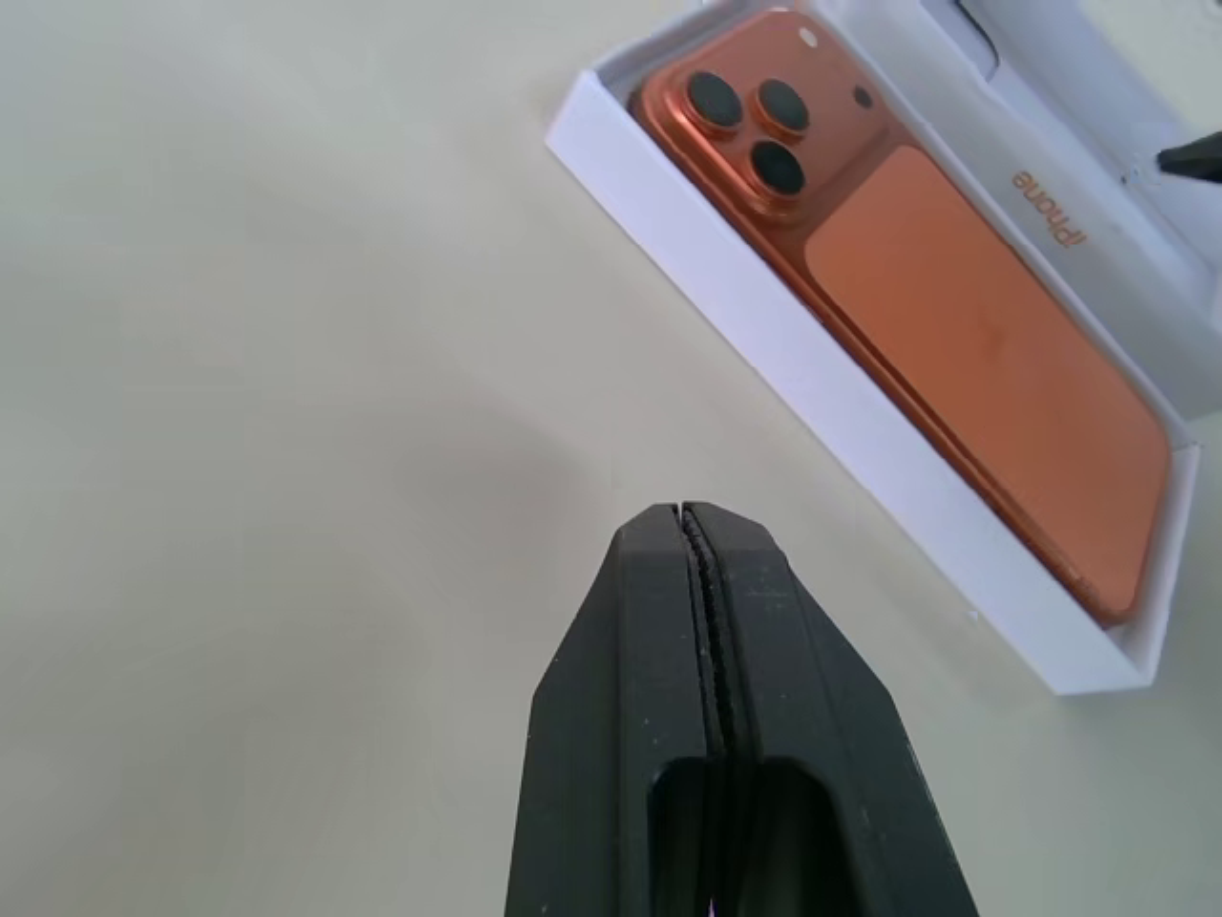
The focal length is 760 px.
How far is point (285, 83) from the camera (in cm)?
13.9
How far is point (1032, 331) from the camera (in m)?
0.186
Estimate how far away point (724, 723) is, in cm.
6.2
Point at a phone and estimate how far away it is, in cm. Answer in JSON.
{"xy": [766, 115], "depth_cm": 15.9}
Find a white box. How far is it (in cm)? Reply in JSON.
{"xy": [596, 138], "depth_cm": 15.4}
